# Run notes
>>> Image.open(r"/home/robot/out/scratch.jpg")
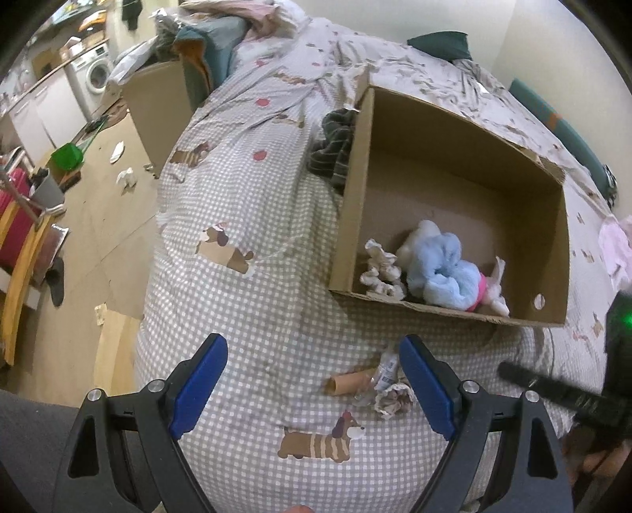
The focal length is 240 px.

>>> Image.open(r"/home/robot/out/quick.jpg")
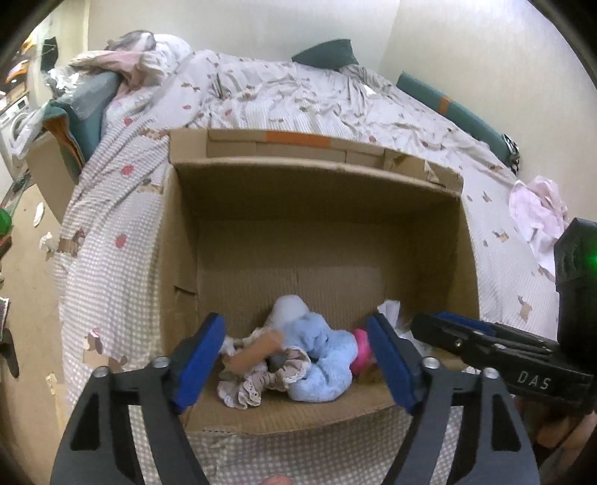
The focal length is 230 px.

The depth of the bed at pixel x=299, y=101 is 0.671 m.
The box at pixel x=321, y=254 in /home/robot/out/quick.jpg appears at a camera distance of 0.256 m.
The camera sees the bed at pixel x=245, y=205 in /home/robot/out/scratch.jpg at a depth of 0.272 m.
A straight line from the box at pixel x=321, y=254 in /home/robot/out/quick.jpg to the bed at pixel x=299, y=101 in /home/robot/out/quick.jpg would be 0.673 m long.
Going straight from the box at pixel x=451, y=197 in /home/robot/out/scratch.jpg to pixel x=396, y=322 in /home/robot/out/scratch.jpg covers 0.178 m.
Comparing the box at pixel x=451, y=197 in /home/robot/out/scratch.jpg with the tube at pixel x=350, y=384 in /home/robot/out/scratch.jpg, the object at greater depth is the box.
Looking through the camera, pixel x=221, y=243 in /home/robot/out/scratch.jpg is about 0.247 m away.
